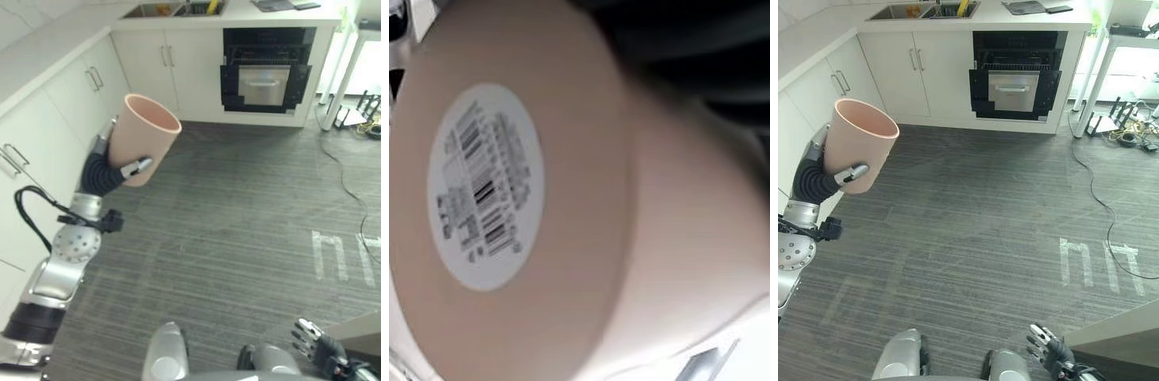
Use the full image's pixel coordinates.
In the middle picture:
How far away from the viewer does the spot at pixel [635, 87] sit (millimetres)? No need to be exact. Tell me briefly.
Answer:
Measured from the camera, the spot at pixel [635, 87] is 64 mm away.
Tell me whether the spot at pixel [541, 289] is closer to the camera than the spot at pixel [411, 114]. Reply YES or NO.
Answer:
YES
how far away is the spot at pixel [473, 234] from the camera in this shot
(in millimetres) No need to be exact. Tell me briefly.
Answer:
The spot at pixel [473, 234] has a depth from the camera of 81 mm.
the depth at the spot at pixel [653, 128] (millimetres)? No need to be exact. Tell me briefly.
Answer:
The distance from the camera to the spot at pixel [653, 128] is 64 mm.
